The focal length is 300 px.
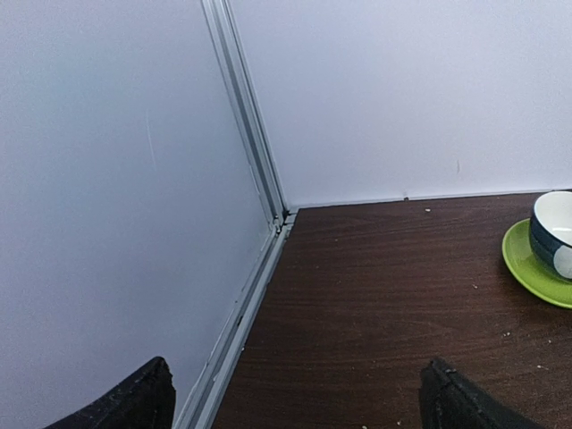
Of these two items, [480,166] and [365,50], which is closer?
[365,50]

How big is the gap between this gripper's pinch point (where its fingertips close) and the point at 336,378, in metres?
0.164

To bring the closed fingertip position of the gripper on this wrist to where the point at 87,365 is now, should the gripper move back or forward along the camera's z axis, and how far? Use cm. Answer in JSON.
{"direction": "forward", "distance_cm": 6.7}

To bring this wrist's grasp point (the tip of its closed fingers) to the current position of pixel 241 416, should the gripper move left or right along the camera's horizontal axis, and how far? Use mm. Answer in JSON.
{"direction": "left", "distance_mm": 45}

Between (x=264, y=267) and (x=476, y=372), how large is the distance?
0.994 ft

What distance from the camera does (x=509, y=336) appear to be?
212 mm

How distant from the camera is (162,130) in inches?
10.66

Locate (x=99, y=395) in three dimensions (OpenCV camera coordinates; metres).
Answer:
(-0.140, 0.124, 0.162)

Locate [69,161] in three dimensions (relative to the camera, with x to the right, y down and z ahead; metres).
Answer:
(-0.158, -0.044, 0.168)

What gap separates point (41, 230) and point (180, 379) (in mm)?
186

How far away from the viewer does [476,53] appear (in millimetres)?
329

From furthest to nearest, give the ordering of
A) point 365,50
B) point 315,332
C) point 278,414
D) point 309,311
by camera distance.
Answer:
1. point 365,50
2. point 309,311
3. point 315,332
4. point 278,414

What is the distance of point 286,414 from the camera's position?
0.212 m

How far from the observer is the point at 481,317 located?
239 mm

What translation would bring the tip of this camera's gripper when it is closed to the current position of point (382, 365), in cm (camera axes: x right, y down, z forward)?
(7.5, 6.9, 13.9)

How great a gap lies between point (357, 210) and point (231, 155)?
8.12 inches

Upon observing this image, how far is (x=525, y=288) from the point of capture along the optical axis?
0.813 ft

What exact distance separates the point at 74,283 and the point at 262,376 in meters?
0.177

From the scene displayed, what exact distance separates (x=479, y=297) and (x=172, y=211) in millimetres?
322

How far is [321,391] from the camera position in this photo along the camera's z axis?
225mm

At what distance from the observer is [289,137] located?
18.49 inches

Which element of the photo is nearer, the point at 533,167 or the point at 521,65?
the point at 521,65

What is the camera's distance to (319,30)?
14.53 inches

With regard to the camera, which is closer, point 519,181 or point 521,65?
point 521,65

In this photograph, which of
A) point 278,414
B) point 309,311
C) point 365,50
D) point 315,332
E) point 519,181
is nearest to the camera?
point 278,414

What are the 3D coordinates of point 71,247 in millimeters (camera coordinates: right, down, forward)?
(-152, 16, 167)

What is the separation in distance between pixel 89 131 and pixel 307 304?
0.873 feet
